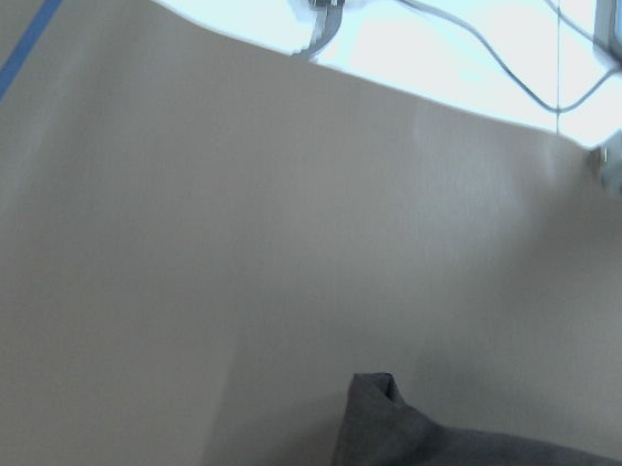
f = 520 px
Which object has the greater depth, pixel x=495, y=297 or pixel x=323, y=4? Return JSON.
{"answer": "pixel x=323, y=4"}

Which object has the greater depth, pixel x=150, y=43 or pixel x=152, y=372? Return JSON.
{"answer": "pixel x=150, y=43"}

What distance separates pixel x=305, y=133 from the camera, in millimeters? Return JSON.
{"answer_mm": 345}

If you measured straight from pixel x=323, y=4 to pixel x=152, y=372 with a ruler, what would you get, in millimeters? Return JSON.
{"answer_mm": 397}

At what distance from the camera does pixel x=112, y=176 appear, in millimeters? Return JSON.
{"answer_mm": 302}

